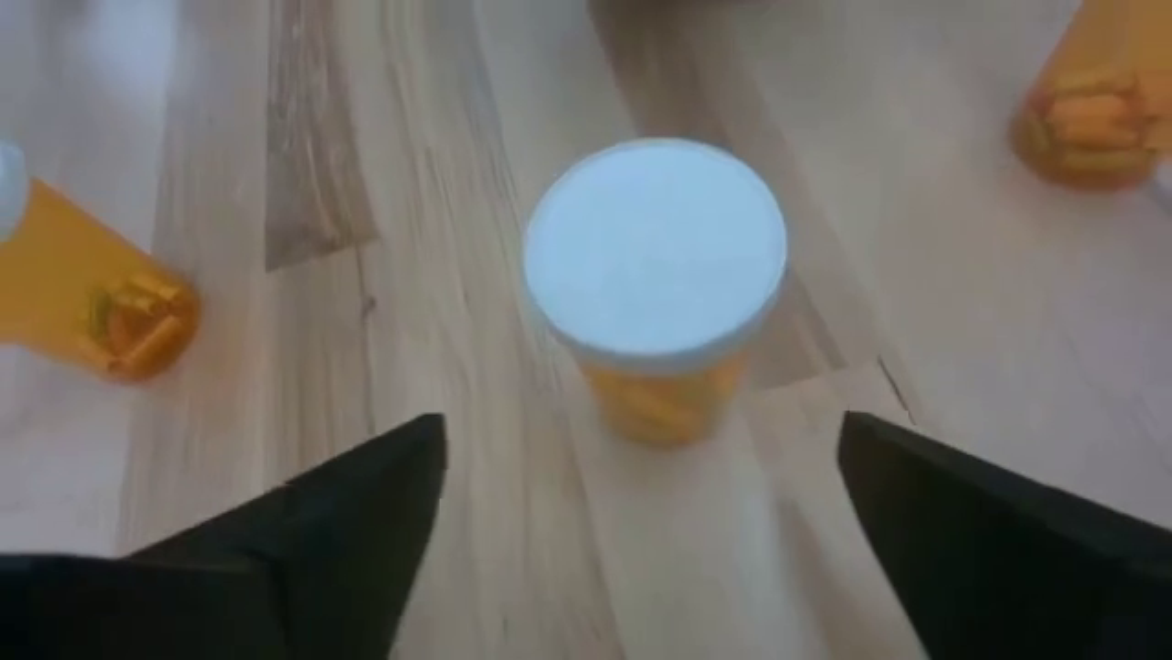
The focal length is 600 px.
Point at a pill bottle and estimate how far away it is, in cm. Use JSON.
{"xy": [99, 308], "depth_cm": 16.6}
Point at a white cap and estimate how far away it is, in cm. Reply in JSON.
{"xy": [656, 226], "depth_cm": 10.6}
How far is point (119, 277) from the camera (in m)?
0.168
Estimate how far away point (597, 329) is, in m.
0.100
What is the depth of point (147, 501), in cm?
16.8
